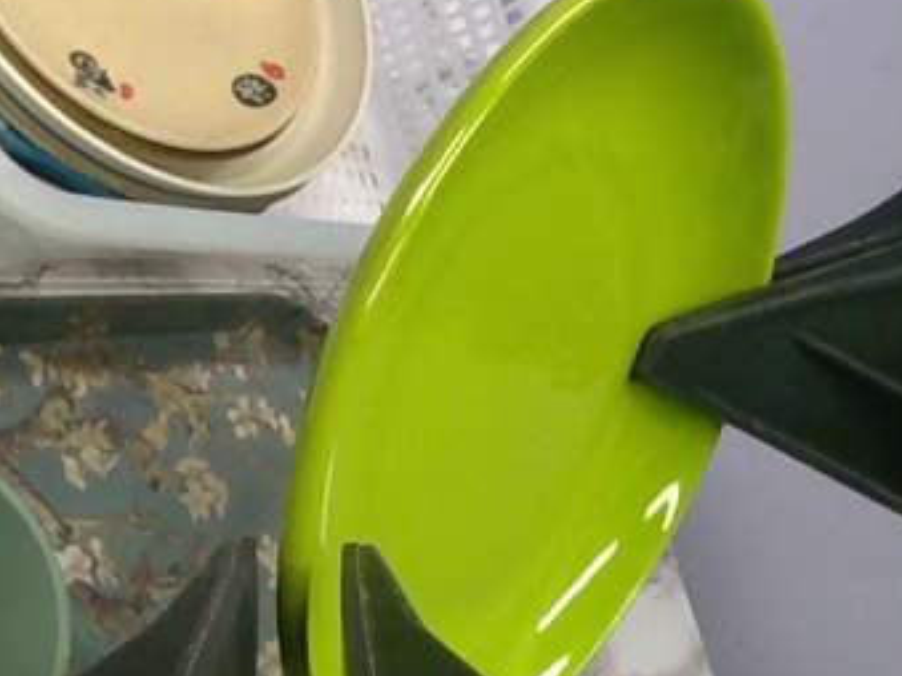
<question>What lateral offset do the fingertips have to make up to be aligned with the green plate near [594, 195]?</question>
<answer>52 mm to the right.</answer>
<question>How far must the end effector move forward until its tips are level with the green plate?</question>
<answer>76 mm.</answer>
